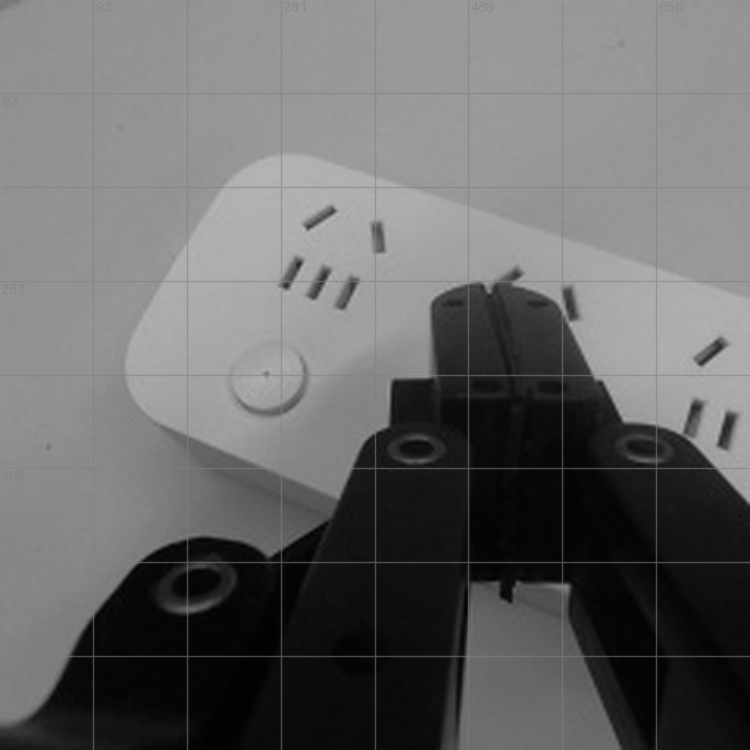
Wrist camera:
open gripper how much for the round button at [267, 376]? Approx. 1.5 cm
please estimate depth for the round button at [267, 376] Approx. 13.0 cm
